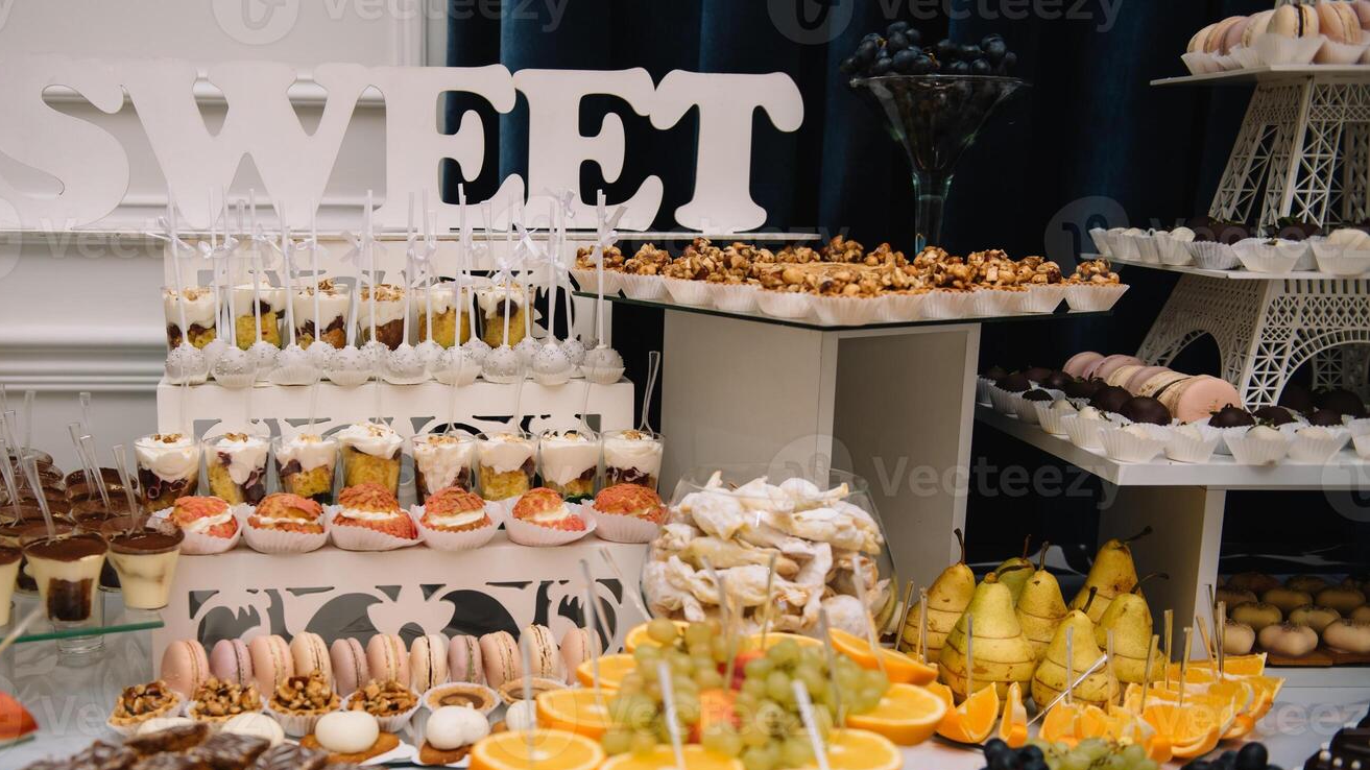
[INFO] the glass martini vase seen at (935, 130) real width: 0.16 meters.
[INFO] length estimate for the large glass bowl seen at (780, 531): 0.18 meters.
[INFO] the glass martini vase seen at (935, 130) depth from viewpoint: 1.85 meters.
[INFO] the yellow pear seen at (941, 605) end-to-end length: 0.10 meters.
